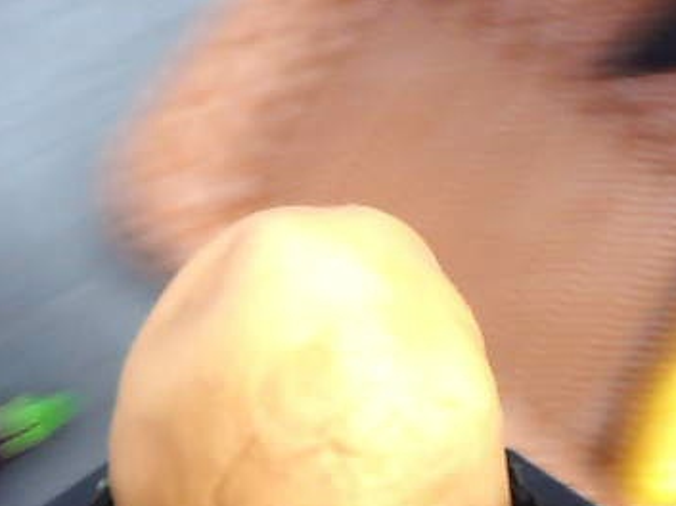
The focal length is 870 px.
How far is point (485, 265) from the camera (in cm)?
41.2
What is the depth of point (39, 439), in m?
0.424
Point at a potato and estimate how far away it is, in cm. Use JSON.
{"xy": [307, 447], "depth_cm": 9.0}
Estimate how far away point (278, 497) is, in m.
0.091
